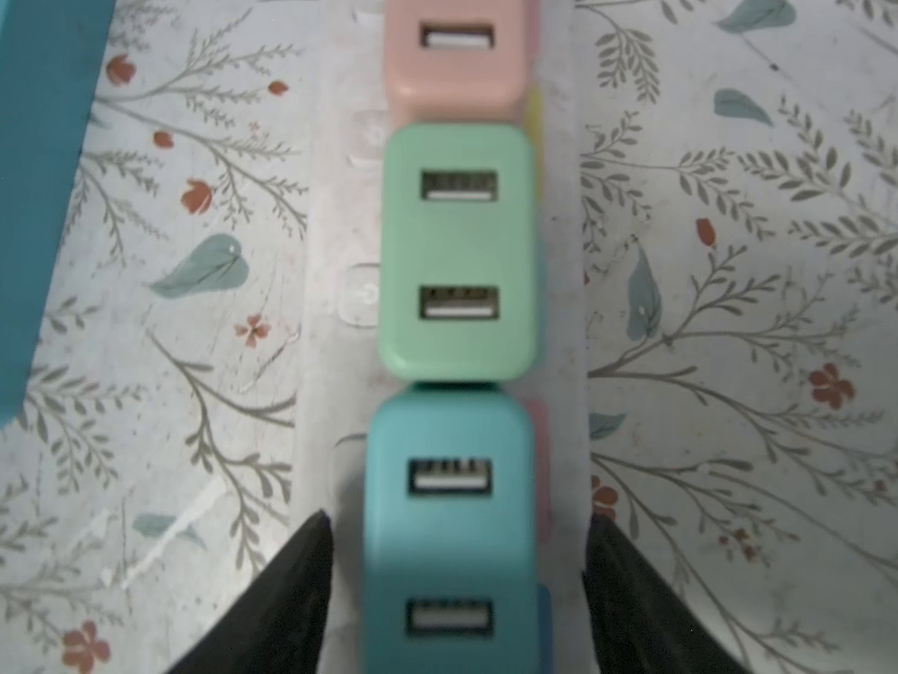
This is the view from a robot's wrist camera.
Going from the white power strip at [342, 205] to the teal plug at [447, 429] in camera left/right, up/down and forward/back terms: 3.1 cm to the right, 4.4 cm down and 5.1 cm back.
For the mint plug at [457, 242] versus the teal plug at [447, 429] in the camera frame, the vertical direction is up.
